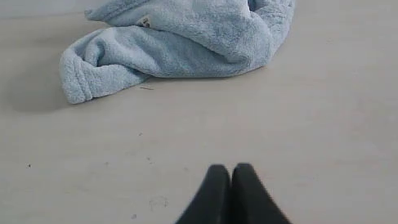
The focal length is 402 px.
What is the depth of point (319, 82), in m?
0.456
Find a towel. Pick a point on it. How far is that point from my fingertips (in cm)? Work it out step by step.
Where the fingertips would meet: pixel (231, 193), depth ≈ 12.0 cm
Towel: pixel (181, 31), depth ≈ 47.6 cm
Ahead = object depth - fingertip depth = 47.6 - 12.0 = 35.6 cm
Right of the fingertips ≈ -6.0 cm
Down from the fingertips ≈ -9.7 cm
Straight-line distance = √(ahead² + right² + down²) = √(35.6² + (-6.0)² + (-9.7)²) = 37.4 cm
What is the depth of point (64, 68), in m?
0.444
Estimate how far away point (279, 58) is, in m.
0.506
